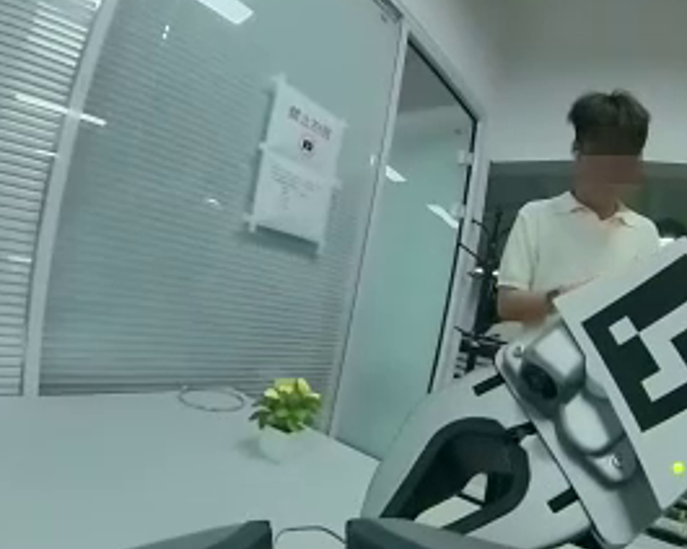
Between pixel 561,29 and pixel 369,60, the greater distance from the camera belongs to pixel 561,29.
Between pixel 333,110 and pixel 211,482, the greater distance from the camera belongs to pixel 333,110.
Between pixel 444,97 and pixel 79,29, the greater distance from the camera belongs to pixel 444,97.
The actual distance between pixel 333,110 and pixel 79,29 is close to 83 centimetres.
